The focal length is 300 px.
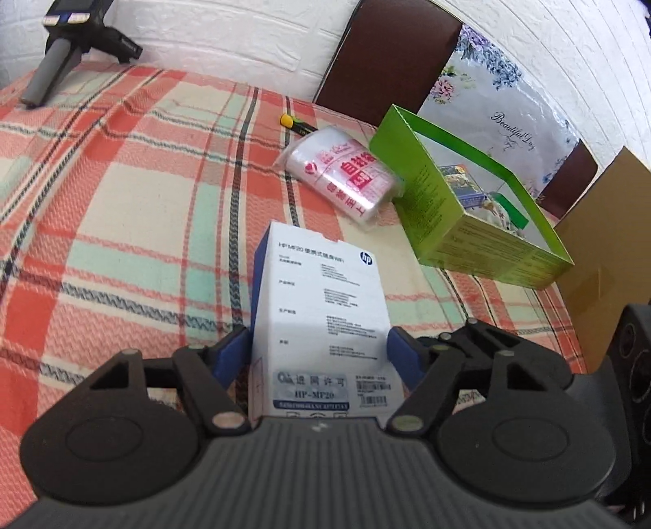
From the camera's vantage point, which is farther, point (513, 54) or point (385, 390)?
point (513, 54)

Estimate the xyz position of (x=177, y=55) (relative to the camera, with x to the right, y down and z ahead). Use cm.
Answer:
(-21.7, -32.1, 35.1)

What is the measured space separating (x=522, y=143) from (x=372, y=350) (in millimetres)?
650

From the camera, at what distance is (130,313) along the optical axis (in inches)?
5.50

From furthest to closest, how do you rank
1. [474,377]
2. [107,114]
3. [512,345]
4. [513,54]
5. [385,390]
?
[513,54] → [107,114] → [512,345] → [385,390] → [474,377]

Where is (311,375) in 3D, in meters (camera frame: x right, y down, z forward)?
(-0.003, 0.047, 0.121)

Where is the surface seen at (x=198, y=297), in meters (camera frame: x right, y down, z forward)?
(-0.069, 0.020, 0.165)

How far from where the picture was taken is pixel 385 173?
10.60 inches

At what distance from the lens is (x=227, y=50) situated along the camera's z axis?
0.365m

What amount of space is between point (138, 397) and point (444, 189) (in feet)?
0.843

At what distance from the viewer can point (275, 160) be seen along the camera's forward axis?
0.273 metres

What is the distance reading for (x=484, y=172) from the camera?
17.20 inches

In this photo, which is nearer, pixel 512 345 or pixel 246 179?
pixel 512 345

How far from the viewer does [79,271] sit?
0.447 feet

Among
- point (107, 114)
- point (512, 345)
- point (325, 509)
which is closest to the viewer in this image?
point (325, 509)

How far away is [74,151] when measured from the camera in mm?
172

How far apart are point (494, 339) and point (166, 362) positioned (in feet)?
0.581

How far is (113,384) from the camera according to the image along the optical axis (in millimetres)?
73

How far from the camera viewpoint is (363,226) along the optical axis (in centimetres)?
26.6

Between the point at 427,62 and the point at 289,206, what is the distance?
37.6cm

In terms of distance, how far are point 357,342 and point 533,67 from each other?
0.657 m

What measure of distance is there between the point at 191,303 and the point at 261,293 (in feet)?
0.163

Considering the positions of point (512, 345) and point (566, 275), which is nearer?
point (512, 345)
